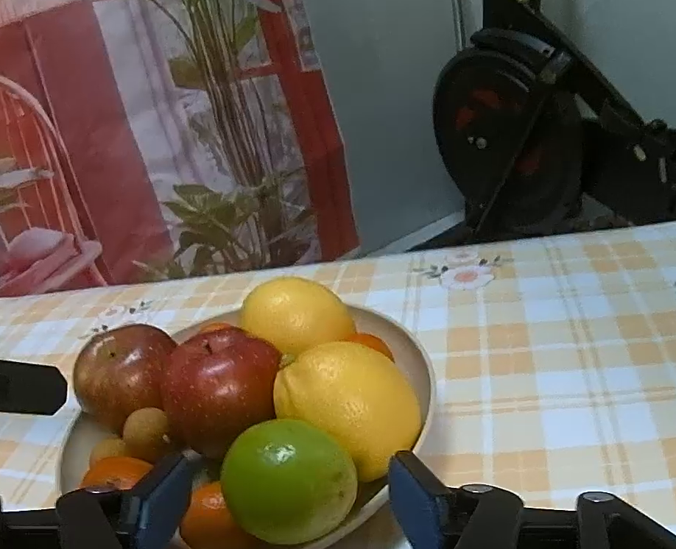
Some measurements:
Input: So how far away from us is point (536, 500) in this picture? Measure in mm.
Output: approx. 203 millimeters
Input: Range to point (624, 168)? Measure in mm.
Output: approx. 1021 millimeters
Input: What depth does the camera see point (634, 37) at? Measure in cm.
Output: approx. 109.1 centimeters
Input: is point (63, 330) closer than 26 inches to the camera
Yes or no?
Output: yes
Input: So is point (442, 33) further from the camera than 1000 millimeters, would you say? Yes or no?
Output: yes
